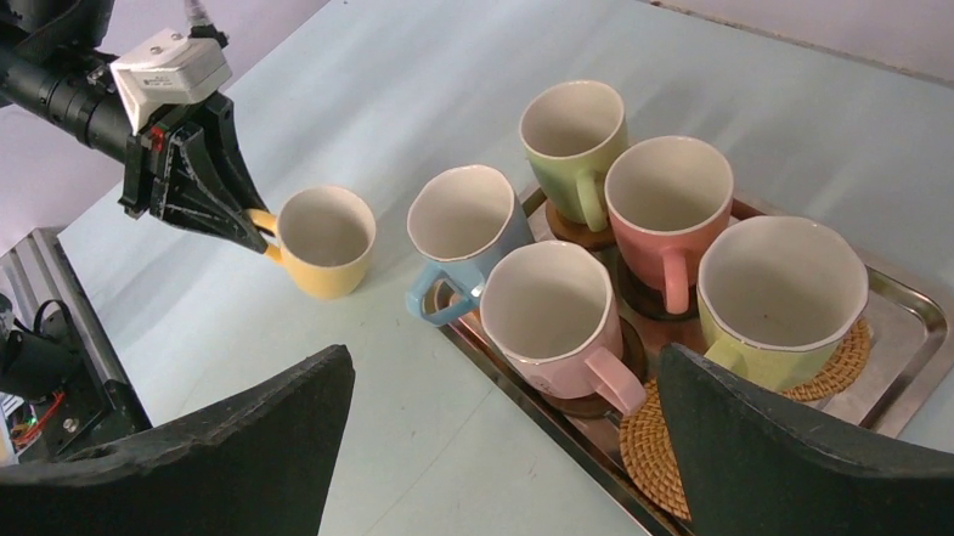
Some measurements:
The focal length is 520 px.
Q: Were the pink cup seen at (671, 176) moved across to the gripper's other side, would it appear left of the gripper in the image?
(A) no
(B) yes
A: (B)
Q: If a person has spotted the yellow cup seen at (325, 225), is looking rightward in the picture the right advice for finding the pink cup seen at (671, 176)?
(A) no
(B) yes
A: (B)
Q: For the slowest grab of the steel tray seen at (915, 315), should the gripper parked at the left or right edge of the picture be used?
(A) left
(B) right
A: (A)
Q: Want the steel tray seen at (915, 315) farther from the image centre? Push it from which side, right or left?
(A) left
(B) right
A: (A)
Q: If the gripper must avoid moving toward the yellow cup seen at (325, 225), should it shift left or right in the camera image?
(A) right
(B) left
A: (A)
